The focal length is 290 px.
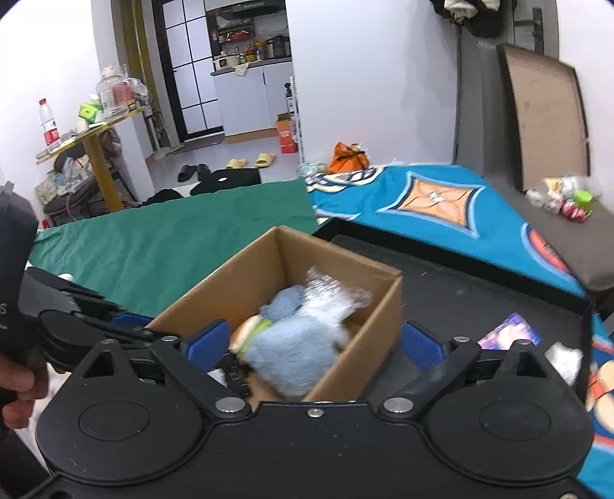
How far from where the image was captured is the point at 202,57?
2373 mm

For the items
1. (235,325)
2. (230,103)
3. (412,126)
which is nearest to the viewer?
(235,325)

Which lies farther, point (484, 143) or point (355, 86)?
point (355, 86)

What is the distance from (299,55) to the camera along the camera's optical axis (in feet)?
3.95

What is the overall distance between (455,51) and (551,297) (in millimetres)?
1508

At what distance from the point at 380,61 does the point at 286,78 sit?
128.5 centimetres

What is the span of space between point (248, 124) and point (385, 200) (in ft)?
7.77

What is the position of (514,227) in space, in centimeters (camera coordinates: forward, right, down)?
(41.0, 34.6, -4.5)

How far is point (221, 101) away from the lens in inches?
91.17

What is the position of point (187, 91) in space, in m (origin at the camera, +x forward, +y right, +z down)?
(2.605, -1.427, -1.807)

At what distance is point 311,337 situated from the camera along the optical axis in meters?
0.21

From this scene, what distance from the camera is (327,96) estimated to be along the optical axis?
134.7 cm

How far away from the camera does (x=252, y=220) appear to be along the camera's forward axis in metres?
0.53

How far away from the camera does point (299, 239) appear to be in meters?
0.29

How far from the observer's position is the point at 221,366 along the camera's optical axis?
0.24m

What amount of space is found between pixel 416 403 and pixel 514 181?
76.7 cm

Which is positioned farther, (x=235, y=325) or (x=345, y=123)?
(x=345, y=123)

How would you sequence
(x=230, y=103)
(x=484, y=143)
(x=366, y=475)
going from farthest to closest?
(x=230, y=103) > (x=484, y=143) > (x=366, y=475)

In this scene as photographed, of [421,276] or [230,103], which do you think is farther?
[230,103]

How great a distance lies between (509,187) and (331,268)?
0.60 meters

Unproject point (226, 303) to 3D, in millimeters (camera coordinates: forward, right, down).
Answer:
(278, -90, 51)

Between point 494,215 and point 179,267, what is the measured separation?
56.3 cm

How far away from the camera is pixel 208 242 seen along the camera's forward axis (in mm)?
494
